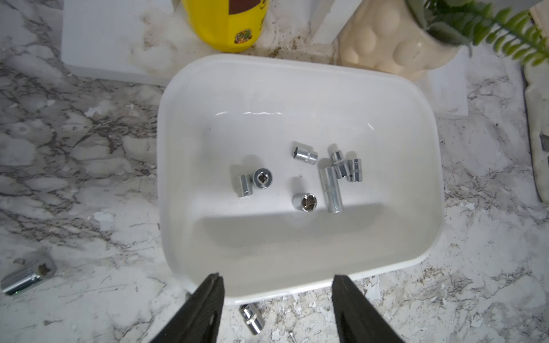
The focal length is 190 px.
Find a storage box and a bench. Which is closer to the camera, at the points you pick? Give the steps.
Storage box: pixel (267, 243), depth ≈ 20.0 cm
Bench: pixel (74, 148), depth ≈ 16.4 cm
Comparison: 16.4 < 20.0
Answer: bench
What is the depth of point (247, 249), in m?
0.193
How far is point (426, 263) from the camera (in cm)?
26.2
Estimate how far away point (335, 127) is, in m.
0.230
